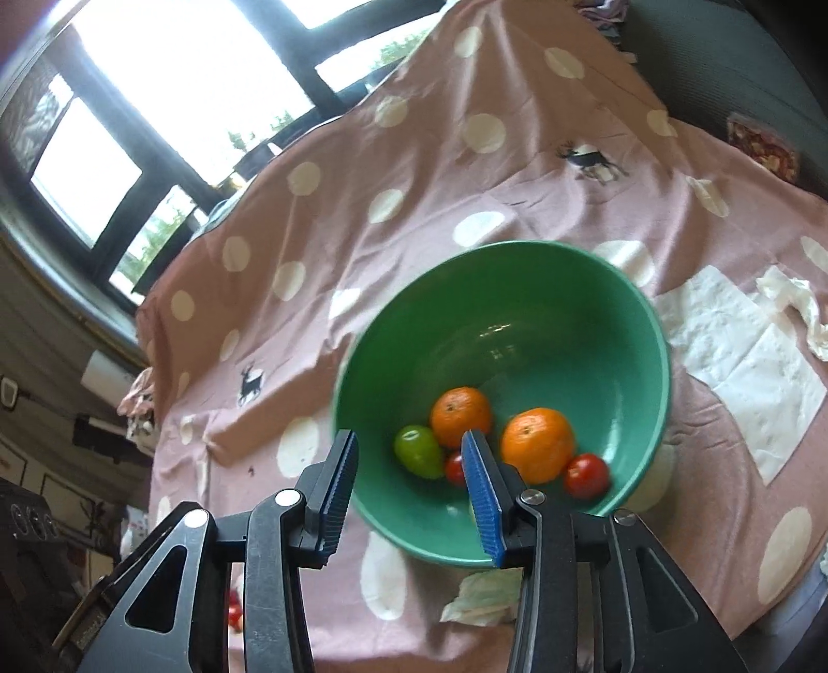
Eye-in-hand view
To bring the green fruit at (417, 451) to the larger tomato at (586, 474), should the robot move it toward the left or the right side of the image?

right

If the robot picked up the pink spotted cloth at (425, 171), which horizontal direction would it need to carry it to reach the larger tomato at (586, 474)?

right

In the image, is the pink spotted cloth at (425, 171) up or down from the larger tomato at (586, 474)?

up

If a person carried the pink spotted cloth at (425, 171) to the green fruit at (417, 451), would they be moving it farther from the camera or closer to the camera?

closer

